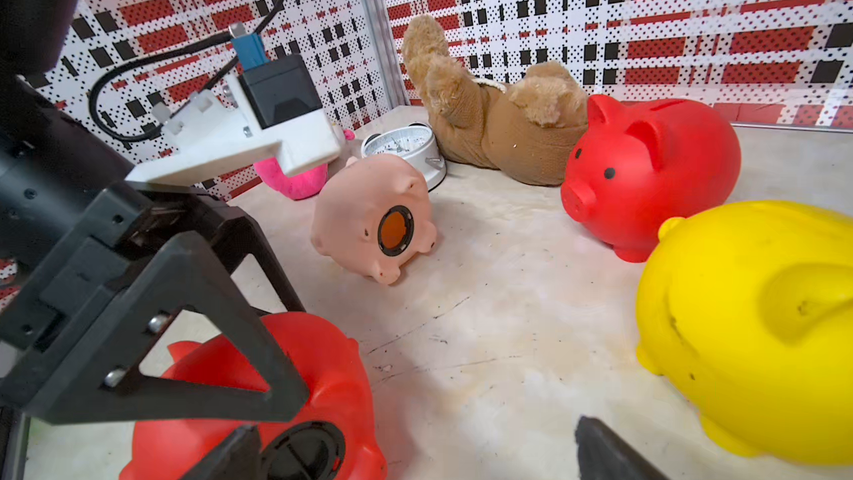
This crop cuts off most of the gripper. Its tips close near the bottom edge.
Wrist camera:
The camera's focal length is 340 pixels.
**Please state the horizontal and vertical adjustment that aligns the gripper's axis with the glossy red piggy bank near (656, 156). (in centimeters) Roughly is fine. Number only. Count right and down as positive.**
[16, -5]

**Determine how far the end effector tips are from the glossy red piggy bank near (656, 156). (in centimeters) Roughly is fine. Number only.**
23

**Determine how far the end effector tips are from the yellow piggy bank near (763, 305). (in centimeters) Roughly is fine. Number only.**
15

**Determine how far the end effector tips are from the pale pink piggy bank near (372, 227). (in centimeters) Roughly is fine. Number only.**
20

